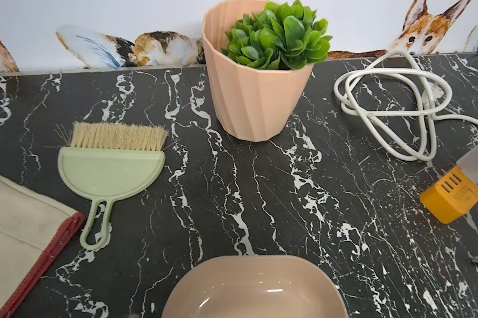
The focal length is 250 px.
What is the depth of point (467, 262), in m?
0.320
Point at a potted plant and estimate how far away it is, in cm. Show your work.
Location: (265, 41)
Edge pixels: (209, 76), (326, 57)
Size in the image = √((326 − 209)² + (76 − 57)²) = 119 px
Actual size ≈ 13.0 cm
Depth = focal length × actual size ÷ size in the image = 250 × 13.0 ÷ 119 = 27.3 cm
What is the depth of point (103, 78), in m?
0.379
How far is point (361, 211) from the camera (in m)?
0.333
